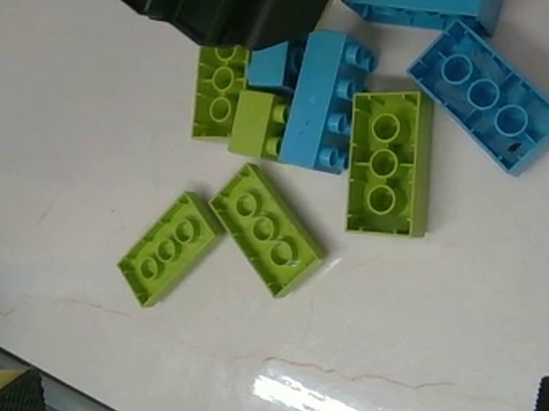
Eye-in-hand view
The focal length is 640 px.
To come at the blue lego @ [484, 95] from its side facing away from the gripper, should you approach it from its right or left, in the camera's view? Answer: right
Would the light blue brick @ [337, 67] have to move leftward in the image to sit directly above or below the blue lego @ [484, 95]? Answer: no
